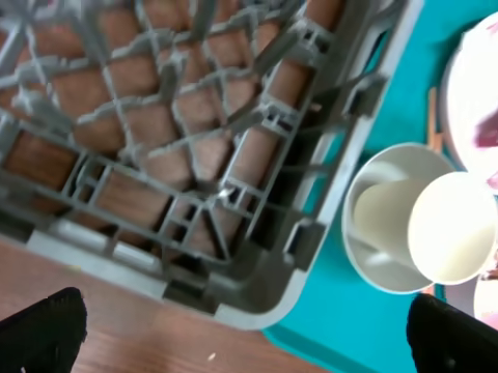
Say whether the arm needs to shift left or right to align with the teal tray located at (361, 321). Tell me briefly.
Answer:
Right.
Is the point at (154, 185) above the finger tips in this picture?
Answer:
Yes.
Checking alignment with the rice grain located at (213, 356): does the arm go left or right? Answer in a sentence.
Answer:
It's left for the rice grain located at (213, 356).
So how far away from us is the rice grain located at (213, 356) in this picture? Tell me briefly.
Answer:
About 280 millimetres.
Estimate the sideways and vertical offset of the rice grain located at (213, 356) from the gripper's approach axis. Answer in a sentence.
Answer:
Move the gripper 28 millimetres left and 178 millimetres down.
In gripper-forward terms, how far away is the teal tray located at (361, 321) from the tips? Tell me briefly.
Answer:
About 156 millimetres along the axis.
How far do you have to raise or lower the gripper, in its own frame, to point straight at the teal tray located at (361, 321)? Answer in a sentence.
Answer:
Moving 178 millimetres down aligns it.
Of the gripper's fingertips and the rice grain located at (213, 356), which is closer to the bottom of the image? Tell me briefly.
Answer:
The rice grain located at (213, 356) is closer to the bottom edge than the gripper's fingertips.
